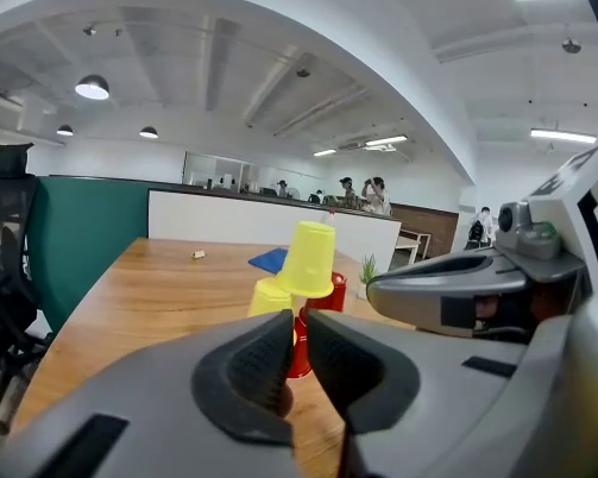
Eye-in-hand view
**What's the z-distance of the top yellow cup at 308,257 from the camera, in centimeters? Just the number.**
19.4

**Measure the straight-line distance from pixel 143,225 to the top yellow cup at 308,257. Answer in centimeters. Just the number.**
77.9

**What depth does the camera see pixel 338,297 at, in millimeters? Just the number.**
238

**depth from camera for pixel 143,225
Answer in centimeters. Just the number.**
60.3

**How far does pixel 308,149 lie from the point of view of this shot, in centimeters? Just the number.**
523.1

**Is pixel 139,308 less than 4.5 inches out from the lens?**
no

